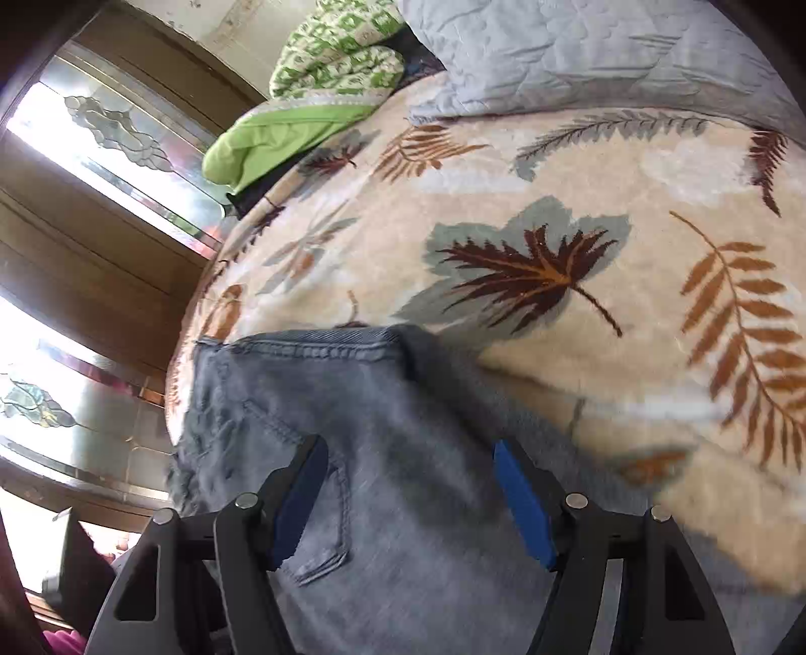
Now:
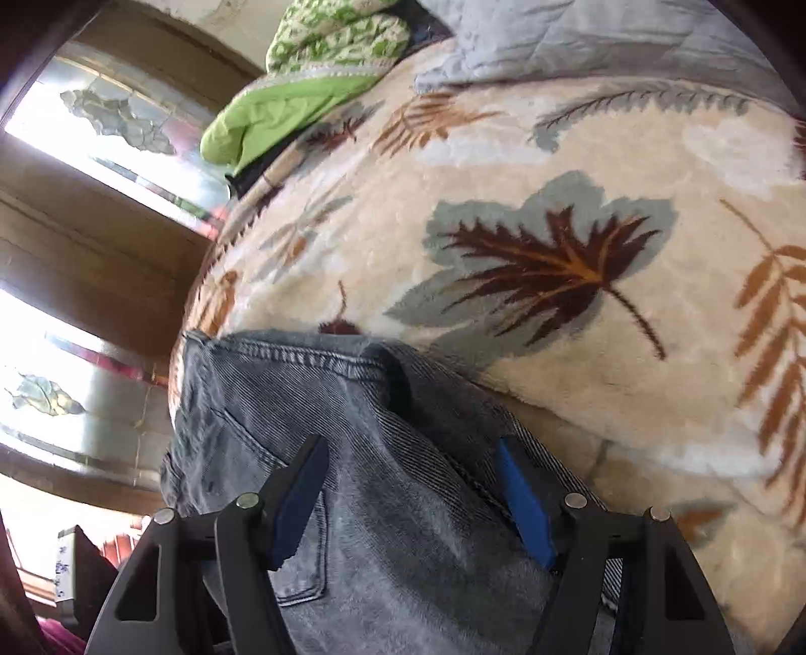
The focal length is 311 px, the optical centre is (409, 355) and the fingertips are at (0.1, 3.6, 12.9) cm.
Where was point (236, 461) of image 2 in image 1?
[258, 447]
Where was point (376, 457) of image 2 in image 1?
[394, 428]
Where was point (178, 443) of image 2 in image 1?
[188, 442]
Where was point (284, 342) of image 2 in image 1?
[305, 340]
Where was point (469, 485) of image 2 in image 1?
[475, 439]
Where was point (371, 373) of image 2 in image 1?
[391, 353]
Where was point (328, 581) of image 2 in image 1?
[351, 546]
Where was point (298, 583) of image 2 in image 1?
[320, 555]
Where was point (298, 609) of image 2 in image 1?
[319, 584]
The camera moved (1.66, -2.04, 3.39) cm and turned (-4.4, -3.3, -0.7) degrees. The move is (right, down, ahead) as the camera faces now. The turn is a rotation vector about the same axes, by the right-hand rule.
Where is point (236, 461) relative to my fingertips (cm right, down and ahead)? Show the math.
Same point in image 1: (258, 447)
Lens distortion: too large to triangulate
Depth by eye ≈ 17.3 cm
Right of the camera ≈ -11.4 cm
Down from the camera ≈ 7.0 cm
Offset = (right, down, depth) − fingertips = (-11.4, 7.0, 17.3) − (0.1, 3.6, 12.9) = (-11.5, 3.4, 4.4) cm
Is that point where the fingertips would close? no
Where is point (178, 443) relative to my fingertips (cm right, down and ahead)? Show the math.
Same point in image 1: (188, 442)
Lens distortion: too large to triangulate
Depth by eye ≈ 23.3 cm
Right of the camera ≈ -22.6 cm
Down from the camera ≈ 8.6 cm
Offset = (right, down, depth) − fingertips = (-22.6, 8.6, 23.3) − (0.1, 3.6, 12.9) = (-22.7, 5.0, 10.4) cm
Is that point where the fingertips would close? no
